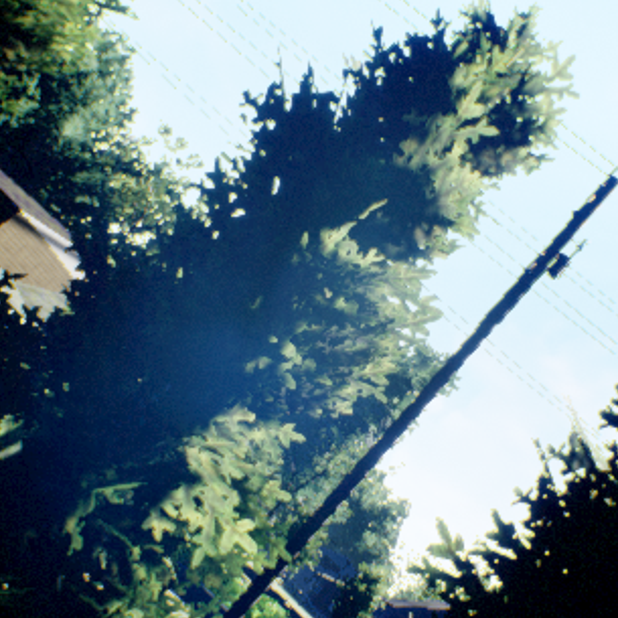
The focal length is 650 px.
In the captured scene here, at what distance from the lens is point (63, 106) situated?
60.2 meters

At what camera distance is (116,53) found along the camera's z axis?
6260 centimetres

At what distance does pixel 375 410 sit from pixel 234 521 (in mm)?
72094

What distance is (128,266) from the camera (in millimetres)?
7286

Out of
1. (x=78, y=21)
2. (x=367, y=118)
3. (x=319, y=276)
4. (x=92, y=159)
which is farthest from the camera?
(x=92, y=159)

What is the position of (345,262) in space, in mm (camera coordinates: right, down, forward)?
(409, -497, 6962)

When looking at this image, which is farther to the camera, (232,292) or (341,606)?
(341,606)

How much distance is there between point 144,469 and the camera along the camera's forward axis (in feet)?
22.4

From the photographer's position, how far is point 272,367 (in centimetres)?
621

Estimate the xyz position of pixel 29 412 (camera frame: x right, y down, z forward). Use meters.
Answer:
(-2.58, 0.97, 6.20)

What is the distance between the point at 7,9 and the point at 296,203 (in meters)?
4.61

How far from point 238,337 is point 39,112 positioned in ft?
200

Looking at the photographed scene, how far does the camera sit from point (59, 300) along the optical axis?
4551 cm

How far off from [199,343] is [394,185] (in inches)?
127

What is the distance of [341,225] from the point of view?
22.0ft

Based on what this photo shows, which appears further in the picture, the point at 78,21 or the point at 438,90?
the point at 78,21

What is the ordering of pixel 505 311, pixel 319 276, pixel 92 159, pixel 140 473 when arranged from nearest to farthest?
1. pixel 319 276
2. pixel 140 473
3. pixel 505 311
4. pixel 92 159

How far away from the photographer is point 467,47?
24.7 feet

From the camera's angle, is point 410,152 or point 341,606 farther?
point 341,606

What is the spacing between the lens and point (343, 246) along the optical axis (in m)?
6.98

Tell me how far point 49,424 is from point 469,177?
4.78m

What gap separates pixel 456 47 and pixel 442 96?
3.33ft

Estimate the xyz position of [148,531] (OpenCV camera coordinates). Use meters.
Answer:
(-1.67, 2.35, 6.87)
